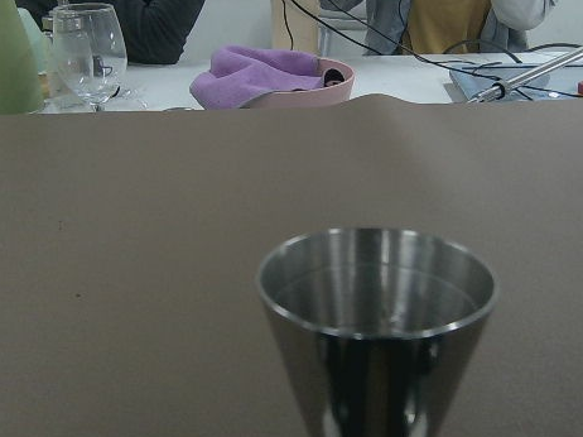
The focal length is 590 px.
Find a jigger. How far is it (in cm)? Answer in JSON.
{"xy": [377, 311], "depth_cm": 18.4}
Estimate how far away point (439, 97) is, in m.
1.01
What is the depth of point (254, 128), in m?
0.55
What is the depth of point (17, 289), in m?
0.32
